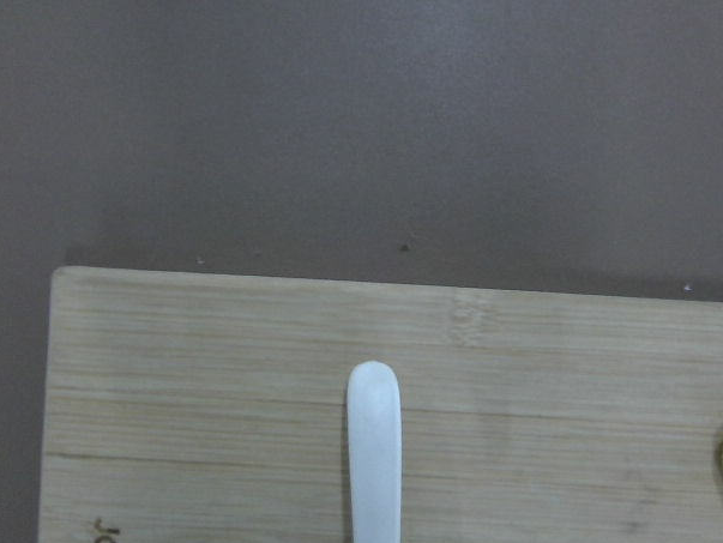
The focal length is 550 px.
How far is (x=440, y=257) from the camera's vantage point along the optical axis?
206mm

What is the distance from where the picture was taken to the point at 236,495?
0.190 m

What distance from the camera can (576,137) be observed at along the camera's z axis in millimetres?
206

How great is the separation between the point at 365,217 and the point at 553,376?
0.285 feet

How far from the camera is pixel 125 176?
0.673ft

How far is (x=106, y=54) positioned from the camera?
0.204m

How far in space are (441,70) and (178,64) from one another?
0.321 feet

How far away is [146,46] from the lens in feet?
0.671

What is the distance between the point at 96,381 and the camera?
0.189 metres

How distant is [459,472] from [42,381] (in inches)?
6.11

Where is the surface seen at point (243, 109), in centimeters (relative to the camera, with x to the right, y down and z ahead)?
(-4.4, -6.0, 20.5)

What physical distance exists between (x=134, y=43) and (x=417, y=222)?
4.89 inches

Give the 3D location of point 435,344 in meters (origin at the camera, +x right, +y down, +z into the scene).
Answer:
(0.025, 0.025, 0.190)

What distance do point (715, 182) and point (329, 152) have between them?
0.474 feet

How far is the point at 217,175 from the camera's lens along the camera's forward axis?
205 mm

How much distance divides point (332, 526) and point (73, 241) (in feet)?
0.456

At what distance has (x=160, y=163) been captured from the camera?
0.673 ft

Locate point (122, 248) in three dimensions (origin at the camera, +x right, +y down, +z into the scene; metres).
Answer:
(-0.088, -0.008, 0.205)

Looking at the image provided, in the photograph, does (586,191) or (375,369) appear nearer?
(375,369)
